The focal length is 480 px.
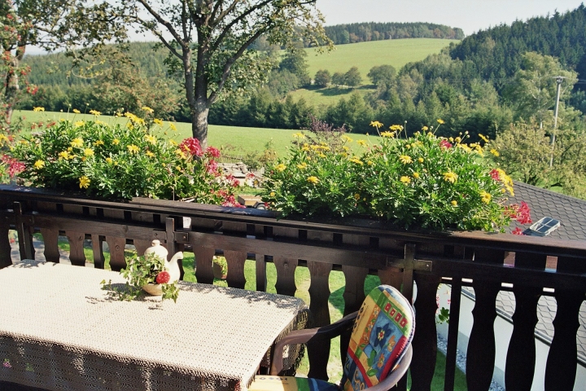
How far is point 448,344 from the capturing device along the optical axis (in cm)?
186

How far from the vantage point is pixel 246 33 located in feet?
42.8

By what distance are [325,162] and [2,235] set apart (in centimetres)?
176

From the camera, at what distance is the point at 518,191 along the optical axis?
11625mm

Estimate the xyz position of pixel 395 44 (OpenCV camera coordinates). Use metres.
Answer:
(12.53, -18.52, 58.91)

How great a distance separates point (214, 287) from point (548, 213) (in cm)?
1016

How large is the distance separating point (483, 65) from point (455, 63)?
298 cm

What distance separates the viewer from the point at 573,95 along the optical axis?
43.9 metres

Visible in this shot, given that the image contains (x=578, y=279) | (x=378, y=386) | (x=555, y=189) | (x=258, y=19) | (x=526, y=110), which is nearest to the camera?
(x=378, y=386)

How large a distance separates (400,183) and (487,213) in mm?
338

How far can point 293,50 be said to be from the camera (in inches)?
501

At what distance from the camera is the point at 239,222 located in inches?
80.4

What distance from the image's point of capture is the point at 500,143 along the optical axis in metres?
21.0

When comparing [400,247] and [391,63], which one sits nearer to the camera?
[400,247]

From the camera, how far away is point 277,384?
1657 millimetres

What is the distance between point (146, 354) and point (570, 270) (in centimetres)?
143

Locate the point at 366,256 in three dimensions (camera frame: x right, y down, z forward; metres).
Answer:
(0.28, 0.23, 1.83)

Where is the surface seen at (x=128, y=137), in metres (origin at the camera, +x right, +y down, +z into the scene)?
(-0.82, -0.29, 2.39)

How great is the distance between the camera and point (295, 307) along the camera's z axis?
1.86m

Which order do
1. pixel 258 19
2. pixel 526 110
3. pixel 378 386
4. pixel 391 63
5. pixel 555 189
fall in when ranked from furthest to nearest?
pixel 391 63 → pixel 526 110 → pixel 555 189 → pixel 258 19 → pixel 378 386

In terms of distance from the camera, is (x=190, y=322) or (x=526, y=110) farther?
(x=526, y=110)

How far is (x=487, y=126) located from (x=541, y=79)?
33.7 ft

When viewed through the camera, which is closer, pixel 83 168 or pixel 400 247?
pixel 400 247
